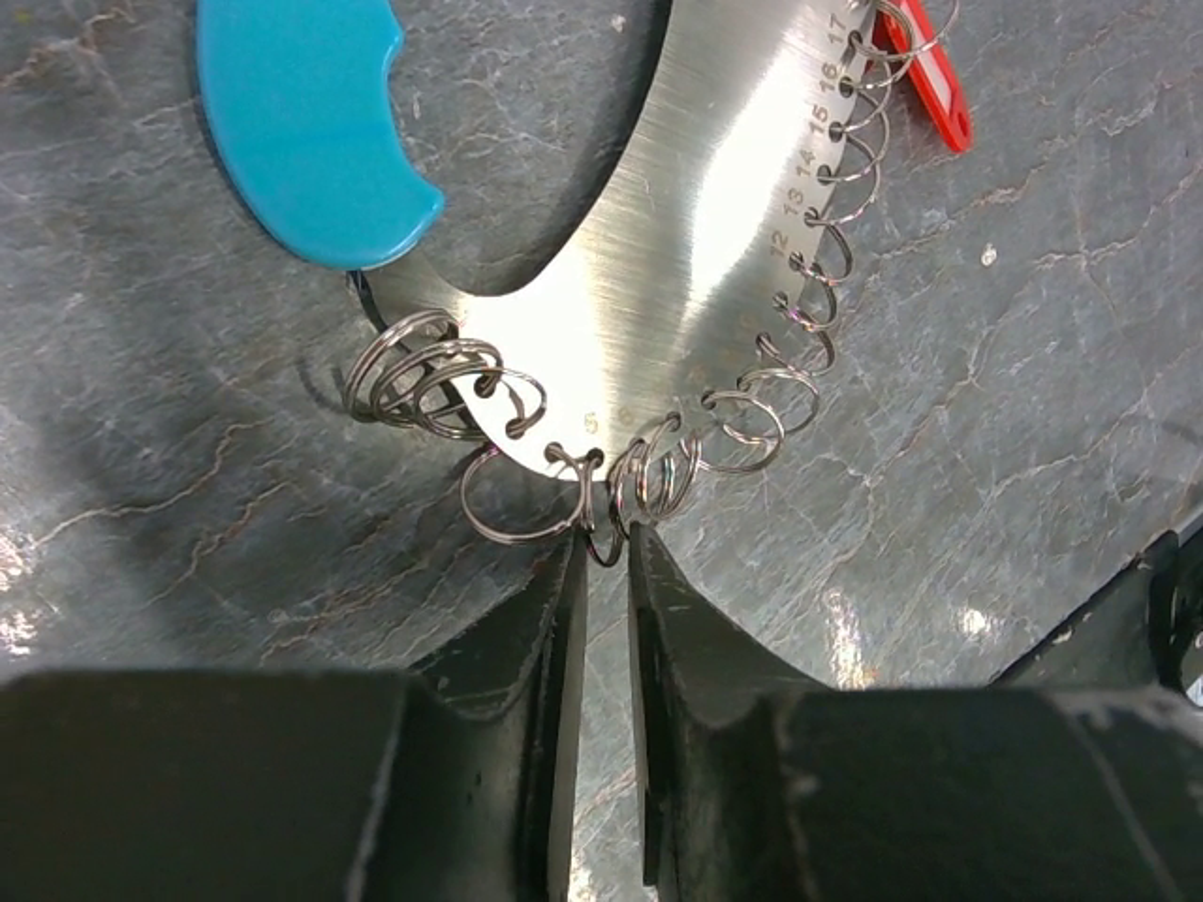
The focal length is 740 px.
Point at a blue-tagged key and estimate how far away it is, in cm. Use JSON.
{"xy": [294, 70], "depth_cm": 10.7}
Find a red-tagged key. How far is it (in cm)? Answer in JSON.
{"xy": [933, 76], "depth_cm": 17.6}
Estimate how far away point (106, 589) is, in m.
0.108
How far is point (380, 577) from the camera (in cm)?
13.1
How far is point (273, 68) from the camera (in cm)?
10.5
